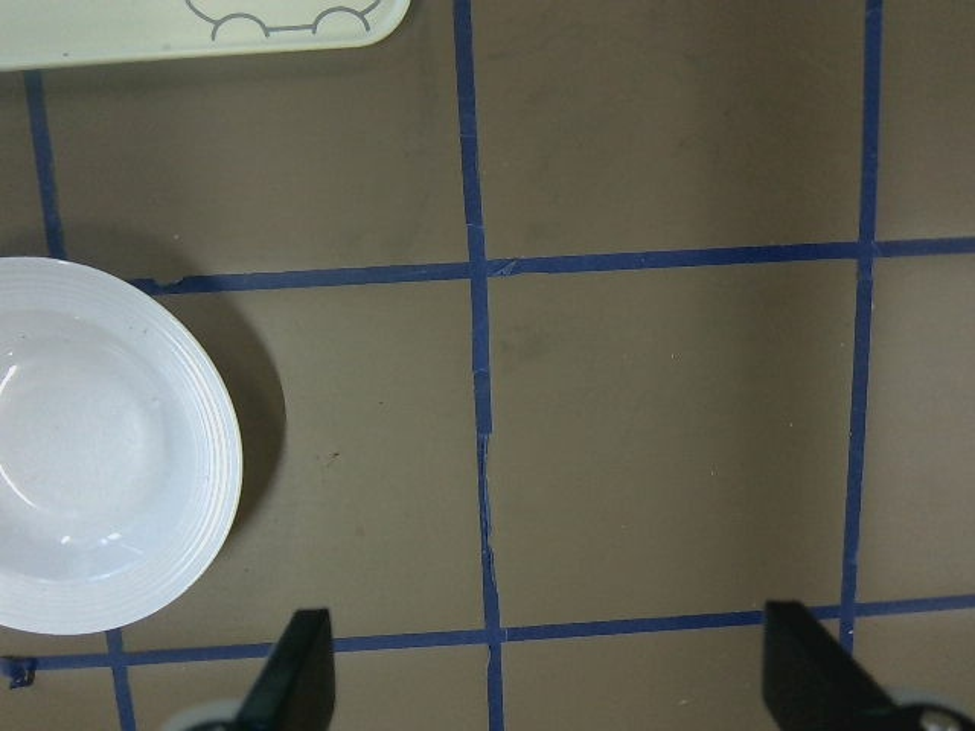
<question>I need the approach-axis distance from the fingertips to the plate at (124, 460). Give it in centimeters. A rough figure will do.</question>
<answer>The plate at (124, 460): 27 centimeters.</answer>
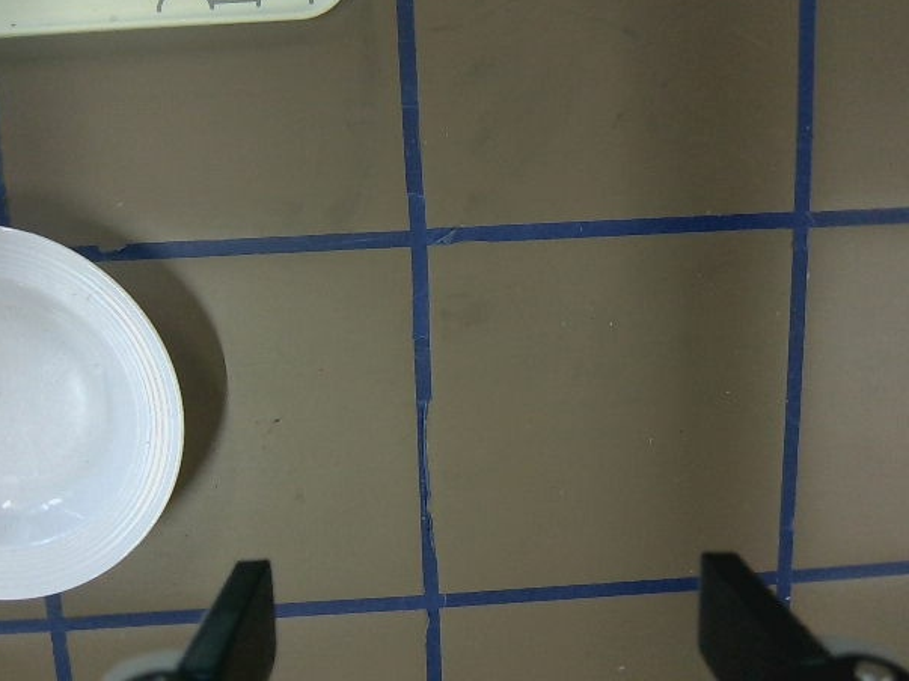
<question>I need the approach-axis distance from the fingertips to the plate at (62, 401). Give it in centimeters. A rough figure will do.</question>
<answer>The plate at (62, 401): 26 centimeters.</answer>
